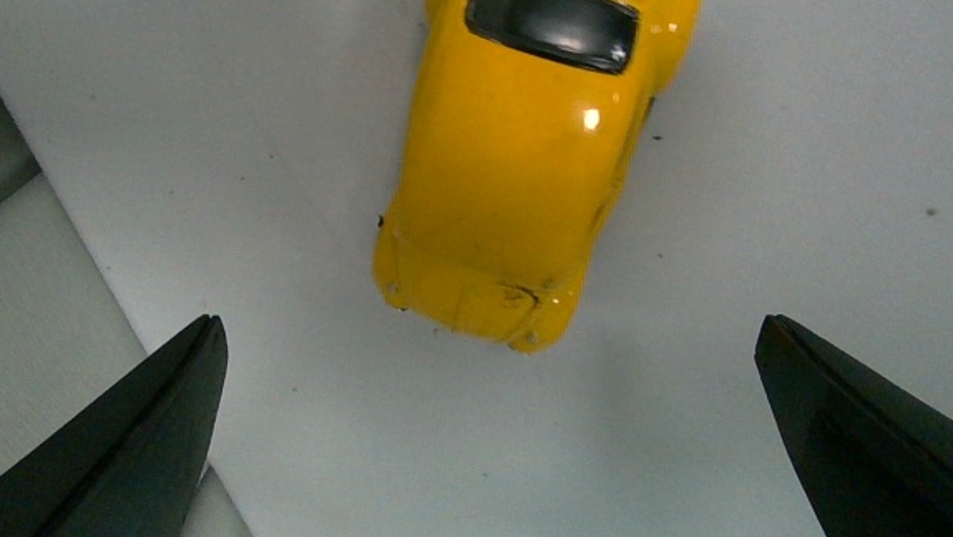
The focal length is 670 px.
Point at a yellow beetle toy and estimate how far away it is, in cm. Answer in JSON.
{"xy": [537, 105], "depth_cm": 10.3}
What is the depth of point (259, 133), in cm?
17.1
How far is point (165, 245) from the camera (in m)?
0.199
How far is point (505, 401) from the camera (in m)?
0.191
